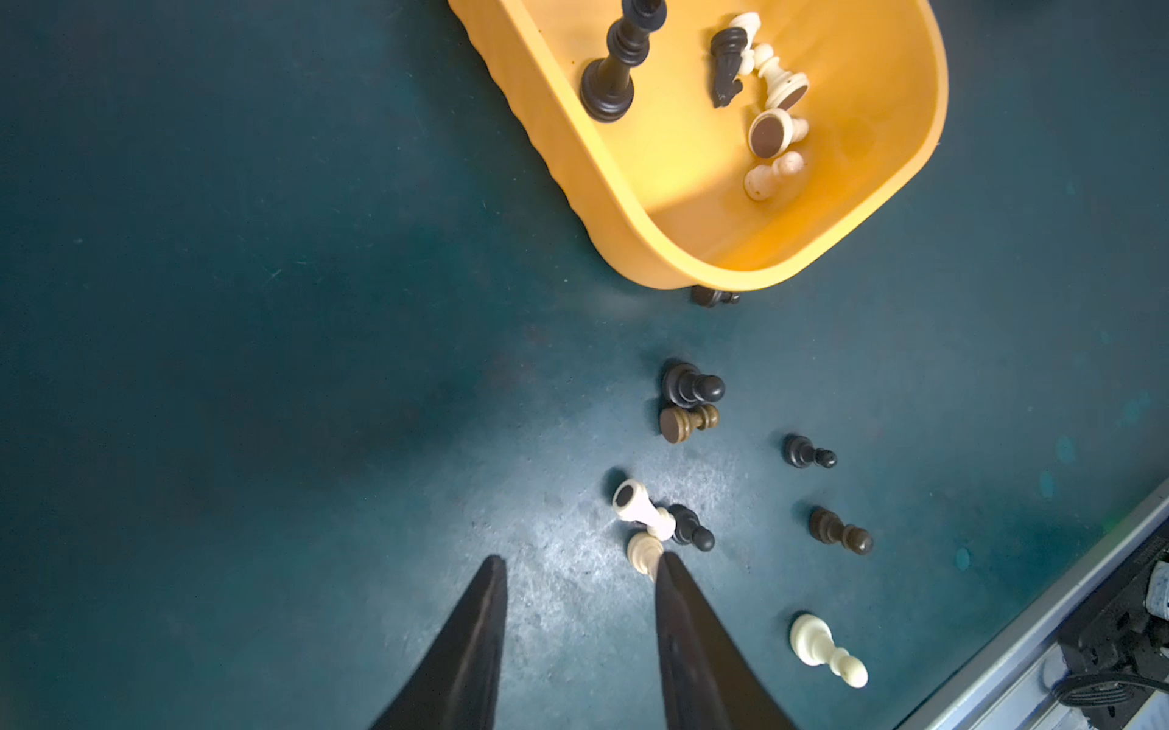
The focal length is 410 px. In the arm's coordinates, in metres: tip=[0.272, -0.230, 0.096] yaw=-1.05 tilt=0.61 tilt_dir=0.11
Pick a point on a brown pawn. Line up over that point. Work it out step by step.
Brown pawn: pixel (679, 421)
Going straight down, the gripper lands at: (526, 496)
Gap right in the image ≈ 0.066 m
Gap up in the image ≈ 0.030 m
Image right, in the arm's axes = (cos(yaw), sin(yaw)) = (cos(-1.05), sin(-1.05)) = (0.498, -0.867)
Image up, in the arm's axes = (-sin(yaw), cos(yaw)) = (0.867, 0.498)
Move = gap right · image right + gap up · image up = 0.066 · (0.498, -0.867) + 0.030 · (0.867, 0.498) = (0.059, -0.042) m
Target = tip + move = (0.272, -0.230) + (0.059, -0.042) = (0.331, -0.272) m
Distance to move = √(0.059² + (-0.042)²) = 0.072 m
Lined up already (within 0.02 m)? 0.072 ≥ 0.02, so no
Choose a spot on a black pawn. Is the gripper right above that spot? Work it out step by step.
Black pawn: pixel (688, 533)
Going straight down, the gripper lands at: (526, 496)
Gap right in the image ≈ 0.073 m
Gap up in the image ≈ -0.018 m
Image right, in the arm's axes = (cos(yaw), sin(yaw)) = (cos(-1.05), sin(-1.05)) = (0.498, -0.867)
Image up, in the arm's axes = (-sin(yaw), cos(yaw)) = (0.867, 0.498)
Move = gap right · image right + gap up · image up = 0.073 · (0.498, -0.867) + (-0.018) · (0.867, 0.498) = (0.021, -0.072) m
Target = tip + move = (0.272, -0.230) + (0.021, -0.072) = (0.293, -0.302) m
Distance to move = √(0.021² + (-0.072)²) = 0.075 m
Lined up (within 0.02 m)? 0.075 ≥ 0.02, so no
